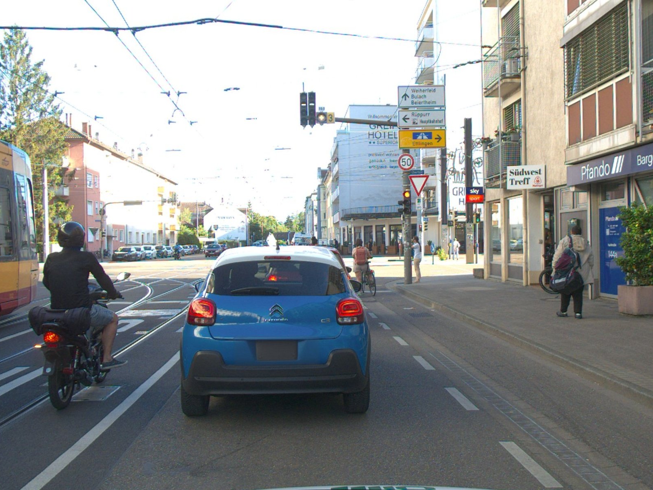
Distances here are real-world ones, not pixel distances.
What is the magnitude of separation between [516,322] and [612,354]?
3.33 metres

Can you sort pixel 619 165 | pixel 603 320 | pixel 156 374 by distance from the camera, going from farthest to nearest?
pixel 619 165
pixel 603 320
pixel 156 374

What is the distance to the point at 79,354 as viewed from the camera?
6.04 metres

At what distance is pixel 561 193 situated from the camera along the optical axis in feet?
54.6

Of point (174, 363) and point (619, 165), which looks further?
point (619, 165)

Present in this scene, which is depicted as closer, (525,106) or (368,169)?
(525,106)

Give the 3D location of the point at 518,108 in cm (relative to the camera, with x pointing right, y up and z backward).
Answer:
(587, 398, -1990)

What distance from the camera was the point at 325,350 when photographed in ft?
18.2

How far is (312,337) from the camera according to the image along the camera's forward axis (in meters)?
5.56

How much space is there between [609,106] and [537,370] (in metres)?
7.06

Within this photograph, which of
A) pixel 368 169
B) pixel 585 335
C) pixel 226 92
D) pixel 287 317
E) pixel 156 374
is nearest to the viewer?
pixel 287 317

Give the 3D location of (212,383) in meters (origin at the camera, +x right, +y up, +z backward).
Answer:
(-0.94, -1.09, -5.49)

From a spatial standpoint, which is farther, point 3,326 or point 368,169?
point 368,169

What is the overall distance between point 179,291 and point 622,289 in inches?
531

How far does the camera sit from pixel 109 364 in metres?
6.58

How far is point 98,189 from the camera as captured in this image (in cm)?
7404

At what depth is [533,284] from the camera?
18607 mm

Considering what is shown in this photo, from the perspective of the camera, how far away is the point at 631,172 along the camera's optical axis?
12.1 meters

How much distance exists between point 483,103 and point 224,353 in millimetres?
19552

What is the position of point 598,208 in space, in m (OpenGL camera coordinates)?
(6.08, 0.78, -14.57)

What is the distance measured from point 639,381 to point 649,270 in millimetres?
5411

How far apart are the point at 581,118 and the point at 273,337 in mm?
10771

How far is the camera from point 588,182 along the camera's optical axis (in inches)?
572
